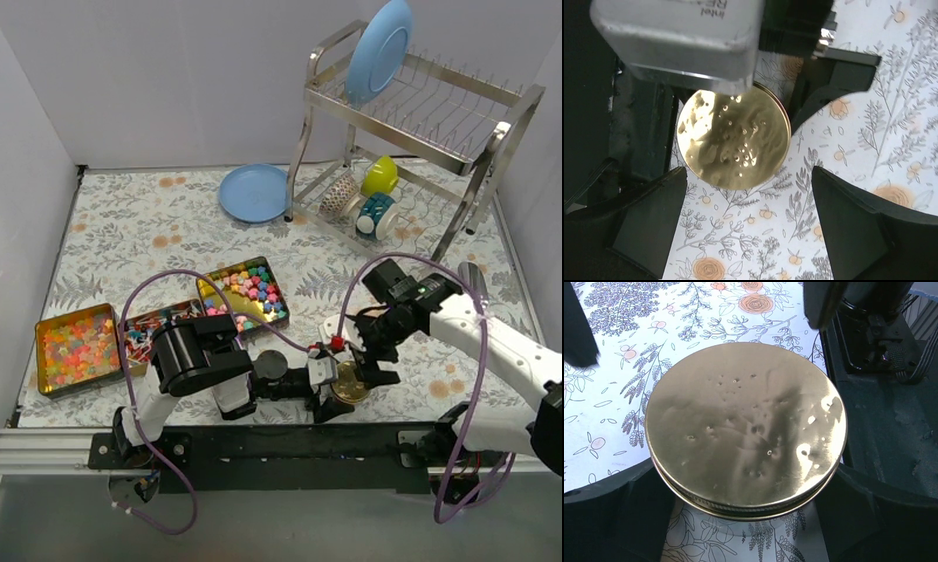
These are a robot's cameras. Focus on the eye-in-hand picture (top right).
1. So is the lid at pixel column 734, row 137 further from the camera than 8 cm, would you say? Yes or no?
yes
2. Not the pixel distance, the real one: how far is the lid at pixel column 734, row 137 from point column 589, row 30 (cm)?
17.9 cm
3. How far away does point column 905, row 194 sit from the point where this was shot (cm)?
23.5 cm
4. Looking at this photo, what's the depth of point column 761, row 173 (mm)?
183 mm
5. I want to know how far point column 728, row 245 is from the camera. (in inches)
10.5 in
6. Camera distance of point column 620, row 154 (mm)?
249 mm
